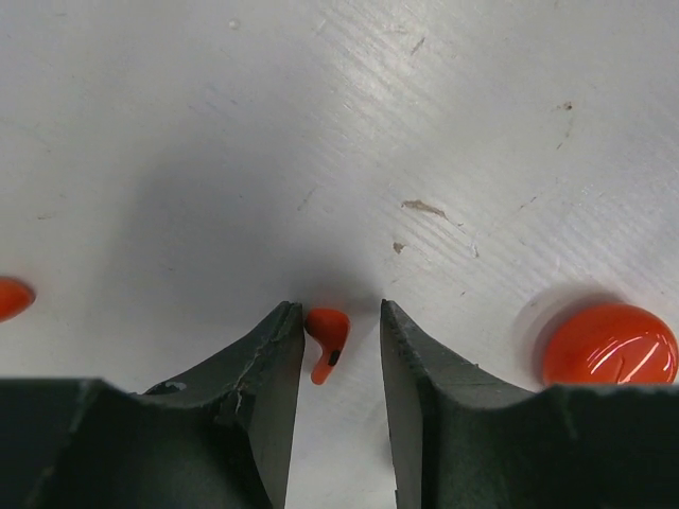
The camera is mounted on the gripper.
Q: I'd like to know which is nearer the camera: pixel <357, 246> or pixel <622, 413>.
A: Pixel <622, 413>.
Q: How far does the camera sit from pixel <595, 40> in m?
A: 0.13 meters.
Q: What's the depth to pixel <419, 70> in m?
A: 0.13 meters.
